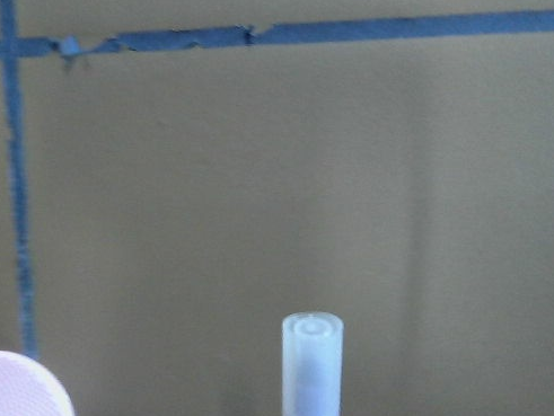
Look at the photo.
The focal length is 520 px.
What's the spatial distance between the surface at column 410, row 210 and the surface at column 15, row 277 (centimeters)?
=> about 21.3 cm
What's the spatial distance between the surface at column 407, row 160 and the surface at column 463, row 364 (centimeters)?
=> about 10.6 cm
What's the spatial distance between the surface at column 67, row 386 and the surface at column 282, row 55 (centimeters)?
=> about 21.1 cm
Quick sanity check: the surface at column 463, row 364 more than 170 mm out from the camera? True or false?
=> true
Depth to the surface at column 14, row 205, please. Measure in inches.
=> about 10.9 in
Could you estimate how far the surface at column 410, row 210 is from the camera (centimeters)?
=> about 26.1 cm
